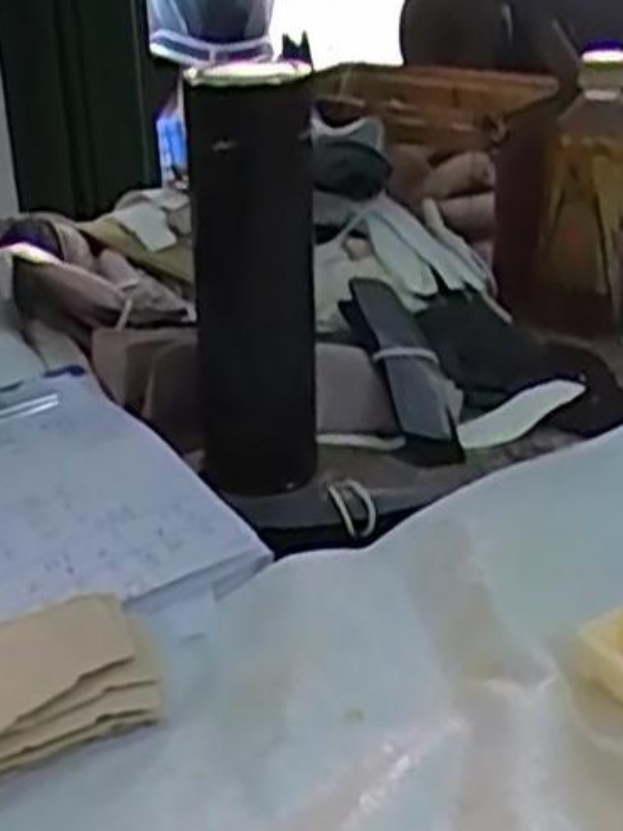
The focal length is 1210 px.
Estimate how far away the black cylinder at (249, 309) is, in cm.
64.9
